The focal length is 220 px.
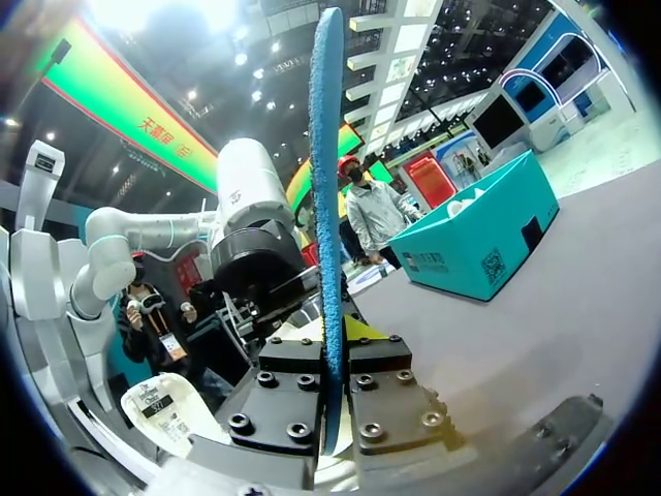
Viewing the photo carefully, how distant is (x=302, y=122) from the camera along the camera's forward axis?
603.1cm

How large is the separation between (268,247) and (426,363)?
241 mm

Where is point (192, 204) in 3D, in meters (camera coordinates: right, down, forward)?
(-4.529, -1.076, 5.847)

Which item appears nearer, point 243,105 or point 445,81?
point 243,105

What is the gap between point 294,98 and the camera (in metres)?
5.237

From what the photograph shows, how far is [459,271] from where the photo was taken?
0.306 meters

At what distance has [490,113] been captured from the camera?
13.863 feet

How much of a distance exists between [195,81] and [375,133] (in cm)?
631.0

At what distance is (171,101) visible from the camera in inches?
131.75

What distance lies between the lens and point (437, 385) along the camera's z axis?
18.0 centimetres

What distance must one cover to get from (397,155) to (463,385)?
28.333 ft

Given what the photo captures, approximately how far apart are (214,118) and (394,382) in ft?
20.836

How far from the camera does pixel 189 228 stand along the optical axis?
0.558m

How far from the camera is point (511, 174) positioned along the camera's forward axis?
273mm

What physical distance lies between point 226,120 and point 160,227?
19.226 ft

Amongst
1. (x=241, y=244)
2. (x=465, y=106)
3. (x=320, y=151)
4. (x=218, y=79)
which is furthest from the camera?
(x=465, y=106)

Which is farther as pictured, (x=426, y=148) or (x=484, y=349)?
(x=426, y=148)

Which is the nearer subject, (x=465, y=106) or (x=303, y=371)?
(x=303, y=371)

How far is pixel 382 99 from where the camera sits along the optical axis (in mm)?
6193

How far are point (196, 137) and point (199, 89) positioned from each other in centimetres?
136.3

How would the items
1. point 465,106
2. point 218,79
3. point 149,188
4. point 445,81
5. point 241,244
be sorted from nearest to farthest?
point 241,244 → point 218,79 → point 149,188 → point 445,81 → point 465,106

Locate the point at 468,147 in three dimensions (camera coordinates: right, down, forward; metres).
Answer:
(4.640, -3.162, 6.150)

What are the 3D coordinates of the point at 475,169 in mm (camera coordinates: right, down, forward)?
(4785, -2318, 6112)
